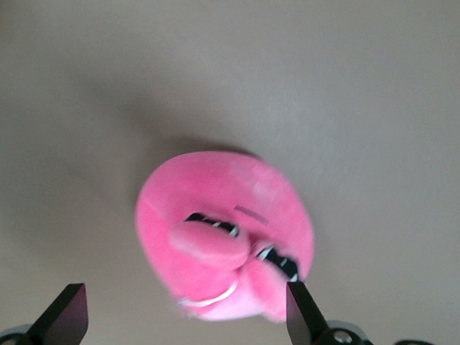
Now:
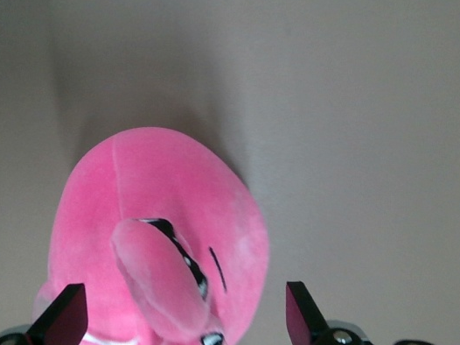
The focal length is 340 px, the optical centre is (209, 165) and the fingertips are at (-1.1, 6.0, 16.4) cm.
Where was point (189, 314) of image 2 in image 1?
[228, 248]
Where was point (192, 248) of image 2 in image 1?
[225, 215]
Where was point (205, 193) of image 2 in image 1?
[208, 181]
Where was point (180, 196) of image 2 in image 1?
[195, 194]
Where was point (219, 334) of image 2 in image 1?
[269, 247]
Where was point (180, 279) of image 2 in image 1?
[212, 235]
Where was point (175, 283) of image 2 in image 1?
[210, 238]
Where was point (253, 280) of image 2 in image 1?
[285, 203]
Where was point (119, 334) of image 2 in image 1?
[221, 289]
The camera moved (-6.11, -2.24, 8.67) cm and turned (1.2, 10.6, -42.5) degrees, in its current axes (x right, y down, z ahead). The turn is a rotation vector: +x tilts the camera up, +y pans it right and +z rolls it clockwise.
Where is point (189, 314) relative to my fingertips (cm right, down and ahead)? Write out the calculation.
Same point in image 1: (228, 248)
Lens distortion: small
With the camera's turn undone = (228, 248) rotated by (-1.2, -10.6, 42.5) degrees = (105, 225)
Parallax in y = 225 - 314 = -89 px
Pixels from centre = 225 - 165 = 60 px
Depth = (focal length * move down - pixels from centre * move ahead) / parallax = (340 * (-2.24) - 60 * 8.67) / (-89) = (-761.6 - 520.2) / (-89) = -1281.8 / (-89) = 14.4 cm
Right of the camera = (x - centre x) * depth / focal length = (189 - 209) * 14.4 / 340 = -0.8 cm
Down from the camera = (y - centre y) * depth / focal length = (314 - 165) * 14.4 / 340 = 6.3 cm
Offset = (right, down, depth) - fingertips = (-0.8, 6.3, 14.4) - (-1.1, 6.0, 16.4) = (0.3, 0.3, -2.0) cm
Between the fingers? yes
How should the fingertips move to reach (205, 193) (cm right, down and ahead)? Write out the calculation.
Same point in image 1: (208, 181)
Lens distortion: small
With the camera's turn undone = (208, 181) rotated by (-1.2, -10.6, 42.5) degrees = (137, 160)
Parallax in x = 137 - 205 = -68 px
Pixels from centre = 137 - 209 = -72 px
Depth = (focal length * move right - pixels from centre * move ahead) / parallax = (340 * (-6.11) - (-72) * 8.67) / (-68) = (-2077.4 - (-624.24)) / (-68) = -1453.16 / (-68) = 21.4 cm
Right of the camera = (x - centre x) * depth / focal length = (205 - 209) * 21.4 / 340 = -0.3 cm
Down from the camera = (y - centre y) * depth / focal length = (193 - 165) * 21.4 / 340 = 1.8 cm
Offset = (right, down, depth) - fingertips = (-0.3, 1.8, 21.4) - (-1.1, 6.0, 16.4) = (0.8, -4.2, 5.0) cm
Between the fingers? no
